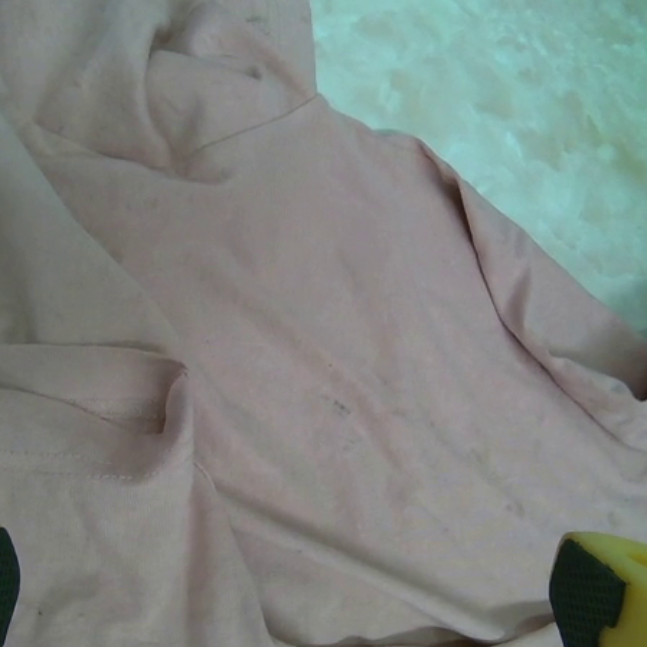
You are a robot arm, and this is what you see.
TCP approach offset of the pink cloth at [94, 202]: 15.6cm
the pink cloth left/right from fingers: 7.5cm left
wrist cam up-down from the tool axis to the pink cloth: 2.7cm up
